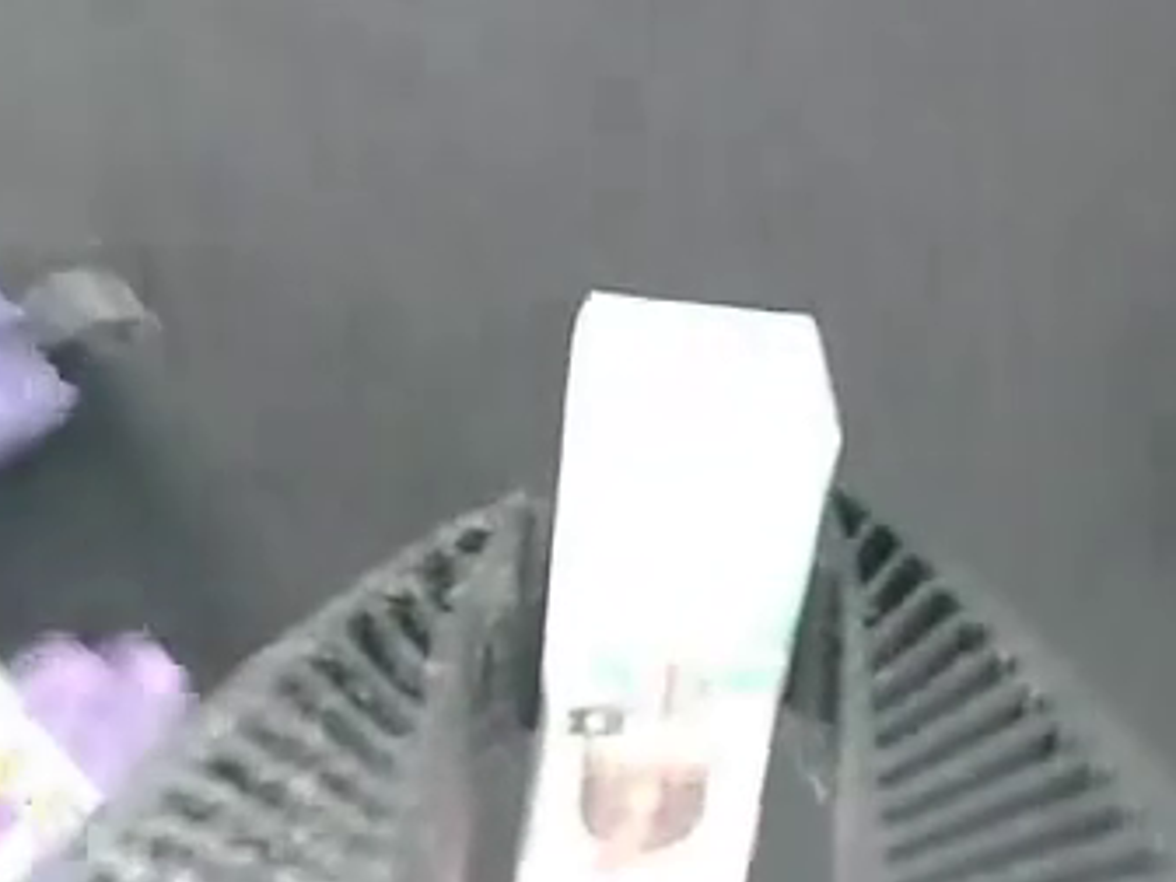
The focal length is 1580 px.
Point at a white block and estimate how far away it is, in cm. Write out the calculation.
Position in the image: (663, 677)
Edges: (539, 665), (782, 691)
Apparent span = √((782 - 539)² + (691 - 665)²) = 244 px
Actual span ≈ 1.8 cm
Depth = focal length × actual span / apparent span = 1580 × 1.8 / 244 = 11.7 cm
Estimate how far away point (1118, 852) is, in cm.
9.1
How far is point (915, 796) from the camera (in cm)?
9.7
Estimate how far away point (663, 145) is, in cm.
25.8
